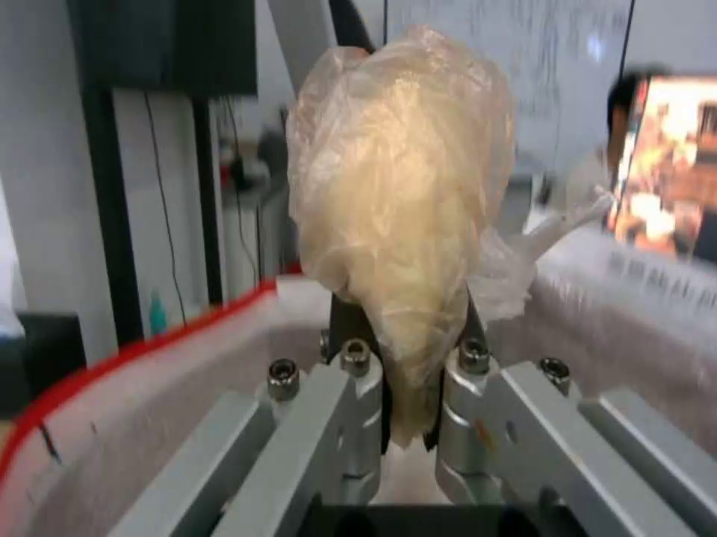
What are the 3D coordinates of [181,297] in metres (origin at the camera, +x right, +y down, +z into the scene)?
(-0.601, 0.073, 1.213)

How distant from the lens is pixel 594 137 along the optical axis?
8.324 feet

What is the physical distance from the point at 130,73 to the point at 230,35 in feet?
1.603

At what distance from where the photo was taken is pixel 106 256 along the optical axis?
78.2cm

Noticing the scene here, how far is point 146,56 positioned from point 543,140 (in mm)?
2529

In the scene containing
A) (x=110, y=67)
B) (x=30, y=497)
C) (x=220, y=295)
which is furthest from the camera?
(x=220, y=295)

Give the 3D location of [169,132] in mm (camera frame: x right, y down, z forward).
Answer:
(-583, -315, 1104)

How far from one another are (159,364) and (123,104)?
0.903 metres

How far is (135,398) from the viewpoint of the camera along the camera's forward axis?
190 mm

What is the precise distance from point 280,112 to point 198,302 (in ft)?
5.058

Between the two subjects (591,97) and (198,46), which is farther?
(591,97)

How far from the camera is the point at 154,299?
986 millimetres

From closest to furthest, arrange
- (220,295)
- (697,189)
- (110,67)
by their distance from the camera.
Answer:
(110,67) < (697,189) < (220,295)

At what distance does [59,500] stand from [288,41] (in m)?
1.650

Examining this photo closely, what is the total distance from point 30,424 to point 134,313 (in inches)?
29.97

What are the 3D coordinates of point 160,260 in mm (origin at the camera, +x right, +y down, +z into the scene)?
(-588, -19, 1060)

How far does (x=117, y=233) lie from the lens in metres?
0.772

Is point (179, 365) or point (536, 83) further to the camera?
point (536, 83)

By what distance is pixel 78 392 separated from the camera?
0.182 m

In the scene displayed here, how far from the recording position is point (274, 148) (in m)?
2.341

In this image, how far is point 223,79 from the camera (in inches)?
43.74

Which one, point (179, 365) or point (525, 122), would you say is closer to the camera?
point (179, 365)

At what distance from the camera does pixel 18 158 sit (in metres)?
0.651
